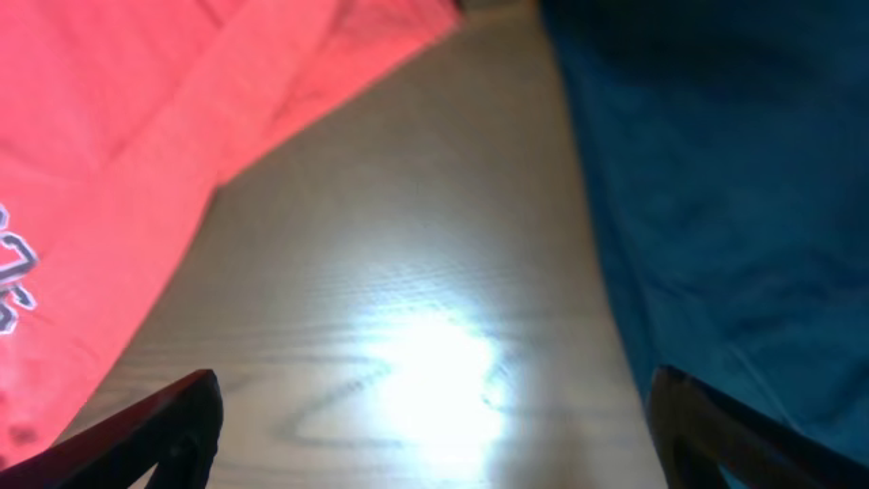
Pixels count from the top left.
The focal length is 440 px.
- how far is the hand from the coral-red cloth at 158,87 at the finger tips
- 262mm
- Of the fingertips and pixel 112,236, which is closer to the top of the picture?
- pixel 112,236
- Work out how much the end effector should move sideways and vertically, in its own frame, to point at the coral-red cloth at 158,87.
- 162mm to the left, 47mm up
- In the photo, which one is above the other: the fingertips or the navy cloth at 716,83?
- the navy cloth at 716,83
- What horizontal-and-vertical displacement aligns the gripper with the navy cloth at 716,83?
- 131mm to the right, 54mm up
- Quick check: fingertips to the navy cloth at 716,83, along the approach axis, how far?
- 143mm
